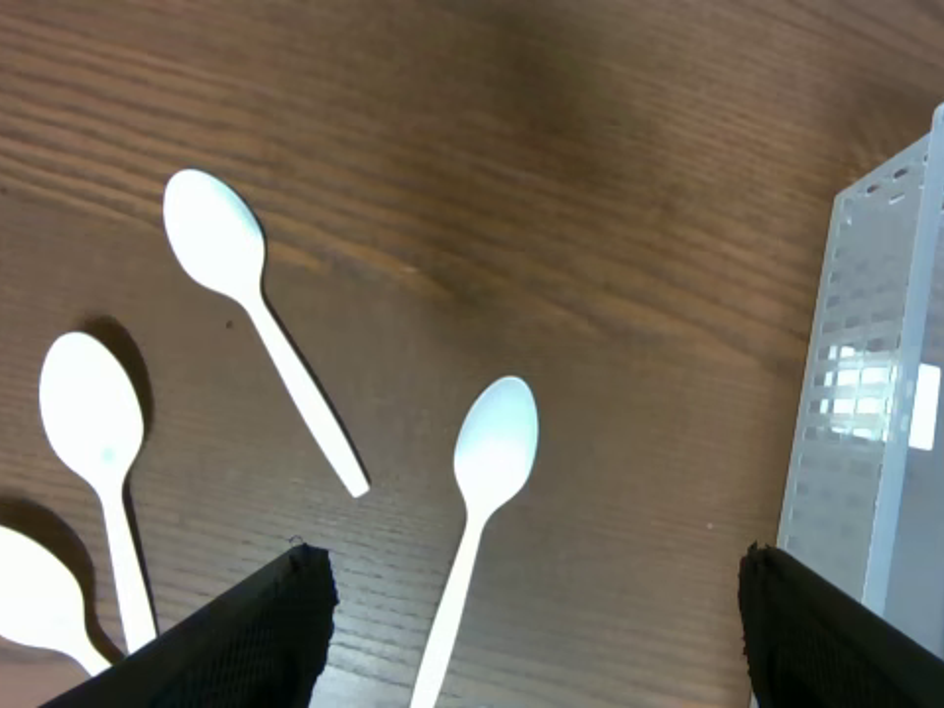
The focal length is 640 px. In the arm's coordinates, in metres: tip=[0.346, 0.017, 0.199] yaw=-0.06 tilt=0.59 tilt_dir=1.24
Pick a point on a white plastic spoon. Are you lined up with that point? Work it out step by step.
White plastic spoon: pixel (496, 443)
Going straight down, the gripper lands at: (447, 472)
Gap right in the picture ≈ 0.022 m
Gap up in the picture ≈ 0.013 m
Picture right, in the arm's axes = (cos(yaw), sin(yaw)) = (cos(-0.06), sin(-0.06)) = (0.998, -0.060)
Picture up, in the arm's axes = (-sin(yaw), cos(yaw)) = (0.060, 0.998)
Move = gap right * picture right + gap up * picture up = 0.022 * (0.998, -0.060) + 0.013 * (0.060, 0.998) = (0.023, 0.012) m
Goal = tip + move = (0.346, 0.017) + (0.023, 0.012) = (0.369, 0.029) m
Length of the move = sqrt(0.023^2 + 0.012^2) = 0.026 m
Lined up (within 0.02 m)? 0.026 >= 0.02, so no
